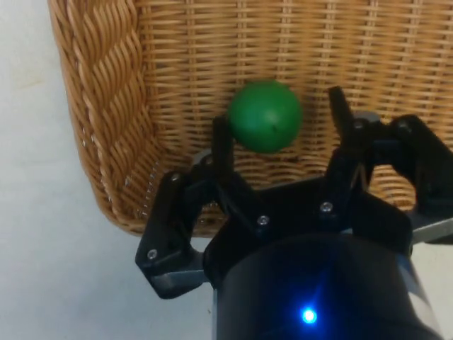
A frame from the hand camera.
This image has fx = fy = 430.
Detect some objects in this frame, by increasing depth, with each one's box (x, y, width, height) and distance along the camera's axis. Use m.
1. green ball: [228, 80, 74, 73]; 0.222 m
2. brown wicker basket: [49, 0, 404, 234]; 0.265 m

